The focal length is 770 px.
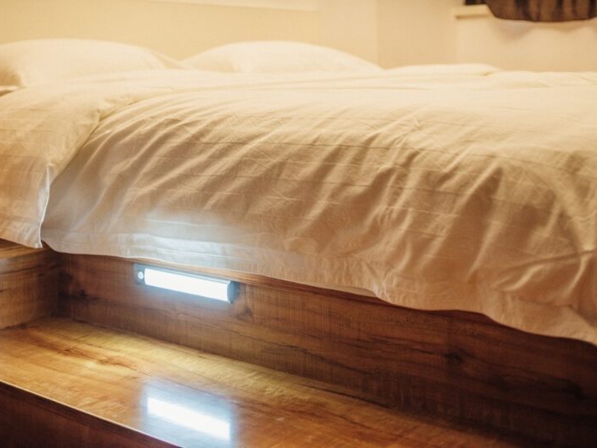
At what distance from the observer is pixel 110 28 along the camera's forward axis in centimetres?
301

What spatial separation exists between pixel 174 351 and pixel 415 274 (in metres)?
0.60

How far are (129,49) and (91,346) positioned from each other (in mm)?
1277

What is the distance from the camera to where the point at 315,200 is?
1.19 meters

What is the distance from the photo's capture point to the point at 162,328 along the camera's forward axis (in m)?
1.56

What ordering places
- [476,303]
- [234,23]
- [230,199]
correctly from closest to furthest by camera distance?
[476,303] → [230,199] → [234,23]

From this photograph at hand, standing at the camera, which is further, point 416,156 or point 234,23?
point 234,23

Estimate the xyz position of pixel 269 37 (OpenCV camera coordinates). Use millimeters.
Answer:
(-137, -886, 3680)

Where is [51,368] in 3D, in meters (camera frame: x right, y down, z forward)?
(-0.46, 0.27, 1.43)

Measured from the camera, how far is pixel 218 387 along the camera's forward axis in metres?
1.31

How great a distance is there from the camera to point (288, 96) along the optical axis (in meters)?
1.45

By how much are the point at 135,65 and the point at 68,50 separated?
0.22 metres

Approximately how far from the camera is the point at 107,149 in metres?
1.51

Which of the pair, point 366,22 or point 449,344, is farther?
point 366,22

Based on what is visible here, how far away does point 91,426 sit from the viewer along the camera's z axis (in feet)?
3.98

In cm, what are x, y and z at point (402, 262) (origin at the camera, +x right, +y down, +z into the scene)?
(15, 5, 110)

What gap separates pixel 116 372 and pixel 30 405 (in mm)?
158

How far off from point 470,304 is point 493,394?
6.1 inches

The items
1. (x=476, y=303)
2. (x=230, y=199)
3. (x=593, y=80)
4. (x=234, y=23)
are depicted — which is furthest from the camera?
(x=234, y=23)

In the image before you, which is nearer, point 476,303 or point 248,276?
point 476,303

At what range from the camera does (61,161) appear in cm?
152

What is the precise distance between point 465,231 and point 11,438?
2.98 feet

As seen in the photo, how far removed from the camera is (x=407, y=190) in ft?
3.60
